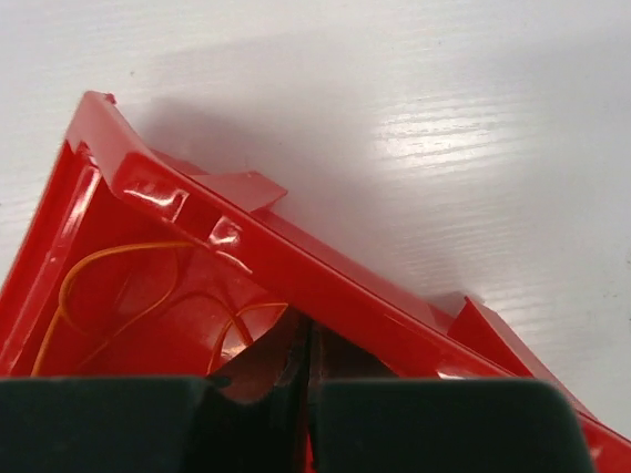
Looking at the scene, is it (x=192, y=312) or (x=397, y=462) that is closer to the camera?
(x=397, y=462)

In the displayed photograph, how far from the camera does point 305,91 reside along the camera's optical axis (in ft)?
0.521

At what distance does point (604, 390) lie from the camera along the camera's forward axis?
0.175 metres

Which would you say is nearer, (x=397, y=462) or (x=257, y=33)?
(x=397, y=462)

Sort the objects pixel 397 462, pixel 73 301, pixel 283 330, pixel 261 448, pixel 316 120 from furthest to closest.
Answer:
pixel 316 120 → pixel 73 301 → pixel 283 330 → pixel 261 448 → pixel 397 462

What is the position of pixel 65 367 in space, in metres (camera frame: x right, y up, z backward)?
(-0.088, -0.046, -0.156)

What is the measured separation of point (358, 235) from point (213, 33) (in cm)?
9.0

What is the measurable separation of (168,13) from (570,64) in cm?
14.5

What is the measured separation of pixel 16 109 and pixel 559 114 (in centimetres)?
20.0

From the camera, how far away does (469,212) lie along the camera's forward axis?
0.164 meters

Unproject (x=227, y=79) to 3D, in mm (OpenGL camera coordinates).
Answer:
(-31, 57, -159)

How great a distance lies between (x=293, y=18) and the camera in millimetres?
155

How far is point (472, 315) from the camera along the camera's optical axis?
0.505 ft

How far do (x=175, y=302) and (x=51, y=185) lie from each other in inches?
2.41

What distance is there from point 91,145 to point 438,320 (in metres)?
0.124

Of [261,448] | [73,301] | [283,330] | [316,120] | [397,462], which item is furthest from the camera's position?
[316,120]

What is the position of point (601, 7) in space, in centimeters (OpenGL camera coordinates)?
(10.1, 8.1, -15.0)

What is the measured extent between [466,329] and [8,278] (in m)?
0.148

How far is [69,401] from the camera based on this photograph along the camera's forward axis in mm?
33

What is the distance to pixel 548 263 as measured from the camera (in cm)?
16.6

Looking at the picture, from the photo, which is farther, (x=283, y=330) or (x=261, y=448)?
(x=283, y=330)

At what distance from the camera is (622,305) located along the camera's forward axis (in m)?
0.168

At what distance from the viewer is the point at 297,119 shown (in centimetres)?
16.1
